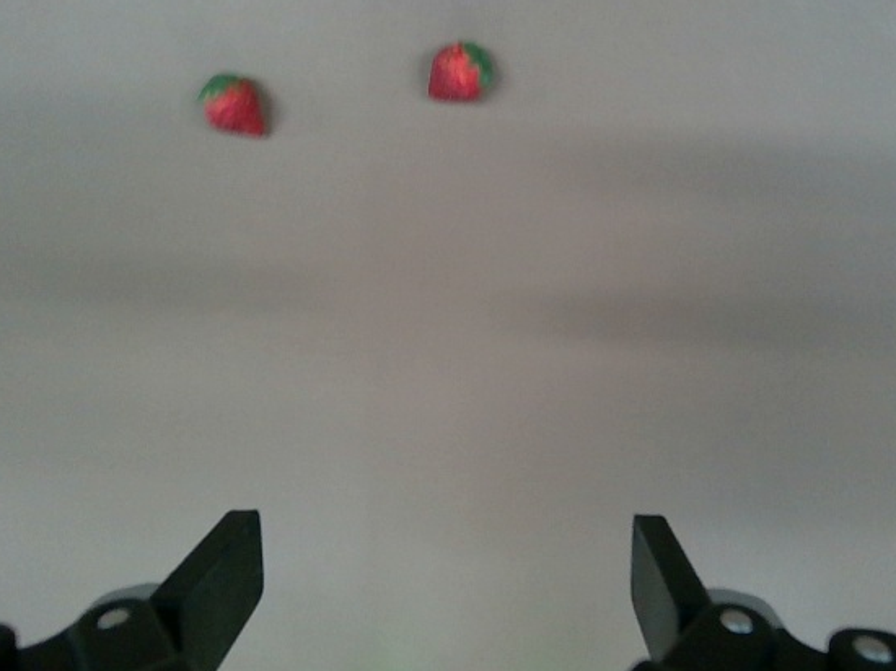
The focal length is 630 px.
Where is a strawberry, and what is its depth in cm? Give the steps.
Location: (463, 69)
Edges: (430, 71), (492, 71)
Span in pixels = 492 - 430 = 62 px
Physical span ≈ 3.5 cm
Distance from the camera = focal length · physical span / span in pixels = 630 · 3.5 / 62 = 35.6 cm
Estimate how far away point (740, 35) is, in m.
0.362
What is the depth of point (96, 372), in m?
0.451
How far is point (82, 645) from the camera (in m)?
0.099
